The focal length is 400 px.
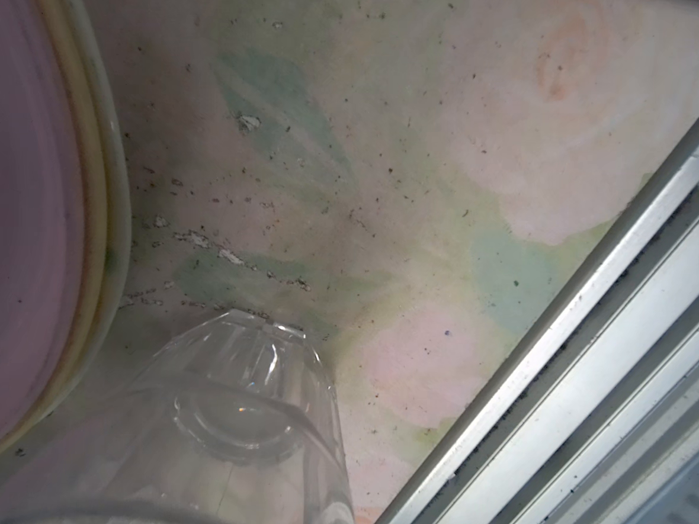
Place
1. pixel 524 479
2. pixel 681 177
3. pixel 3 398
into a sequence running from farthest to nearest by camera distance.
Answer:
1. pixel 524 479
2. pixel 681 177
3. pixel 3 398

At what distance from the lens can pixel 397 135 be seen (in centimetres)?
13.7

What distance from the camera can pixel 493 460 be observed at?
160 millimetres

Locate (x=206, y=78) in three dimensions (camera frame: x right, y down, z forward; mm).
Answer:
(-44, -51, 134)

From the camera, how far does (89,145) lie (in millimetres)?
104

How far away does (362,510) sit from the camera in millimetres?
164

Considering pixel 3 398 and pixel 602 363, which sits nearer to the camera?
pixel 3 398

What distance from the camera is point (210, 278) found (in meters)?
0.145

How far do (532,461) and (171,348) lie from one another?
0.154m

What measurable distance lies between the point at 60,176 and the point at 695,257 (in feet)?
0.664

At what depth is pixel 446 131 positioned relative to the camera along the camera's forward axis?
5.37 inches

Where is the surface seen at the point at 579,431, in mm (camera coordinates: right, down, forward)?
(97, 67, 157)

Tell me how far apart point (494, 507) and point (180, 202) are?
0.173 metres

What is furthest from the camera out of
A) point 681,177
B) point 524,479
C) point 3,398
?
point 524,479

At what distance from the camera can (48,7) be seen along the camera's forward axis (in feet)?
0.326

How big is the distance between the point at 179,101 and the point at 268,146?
29 mm

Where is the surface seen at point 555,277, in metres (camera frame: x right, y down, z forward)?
(0.075, 0.006, 0.145)

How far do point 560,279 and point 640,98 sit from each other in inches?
2.24

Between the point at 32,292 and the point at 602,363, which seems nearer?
the point at 32,292

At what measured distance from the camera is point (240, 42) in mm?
132

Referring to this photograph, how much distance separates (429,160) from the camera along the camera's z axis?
0.138 m

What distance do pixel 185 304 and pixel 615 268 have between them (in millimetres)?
158
